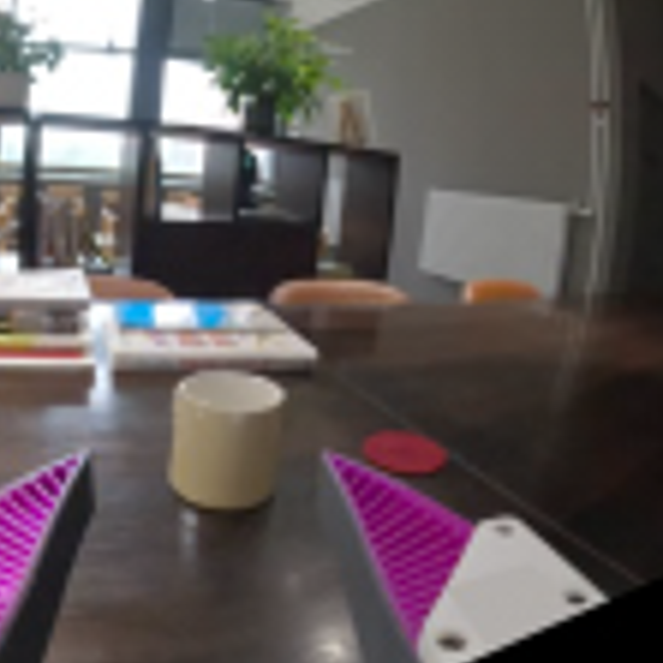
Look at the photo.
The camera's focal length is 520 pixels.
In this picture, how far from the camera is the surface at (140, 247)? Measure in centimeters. 167.2 centimeters
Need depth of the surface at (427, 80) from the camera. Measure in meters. 4.317 meters
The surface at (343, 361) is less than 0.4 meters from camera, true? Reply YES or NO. NO
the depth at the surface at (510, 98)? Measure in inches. 138.1 inches
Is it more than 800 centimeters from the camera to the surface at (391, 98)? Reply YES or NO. NO
